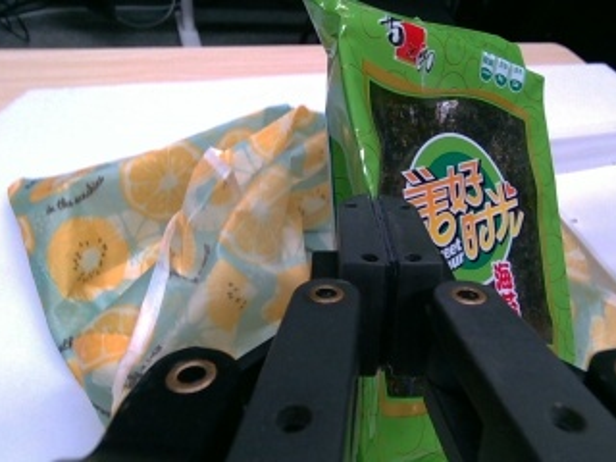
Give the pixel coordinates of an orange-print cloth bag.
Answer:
[170,251]

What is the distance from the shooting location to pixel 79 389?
216mm

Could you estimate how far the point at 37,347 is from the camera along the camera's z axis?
0.227m

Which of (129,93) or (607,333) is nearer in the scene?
(607,333)

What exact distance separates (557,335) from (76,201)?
9.64 inches

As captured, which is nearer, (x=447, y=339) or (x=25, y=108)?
(x=447, y=339)

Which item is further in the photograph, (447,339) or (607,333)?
(607,333)

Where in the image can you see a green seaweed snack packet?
(437, 164)

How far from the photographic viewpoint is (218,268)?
17.8cm

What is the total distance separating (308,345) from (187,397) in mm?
17

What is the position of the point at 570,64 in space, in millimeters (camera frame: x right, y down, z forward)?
(370, -235, 552)

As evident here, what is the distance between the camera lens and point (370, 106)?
0.129 meters

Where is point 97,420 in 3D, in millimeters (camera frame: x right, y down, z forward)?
(-100, 91, 208)

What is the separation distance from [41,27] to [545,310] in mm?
1889

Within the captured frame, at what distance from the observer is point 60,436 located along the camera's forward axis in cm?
20.3

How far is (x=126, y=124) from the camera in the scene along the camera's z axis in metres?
0.343

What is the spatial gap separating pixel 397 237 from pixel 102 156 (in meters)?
0.289

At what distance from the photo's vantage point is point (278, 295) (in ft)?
0.624

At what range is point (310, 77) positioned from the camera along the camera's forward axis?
1.397ft
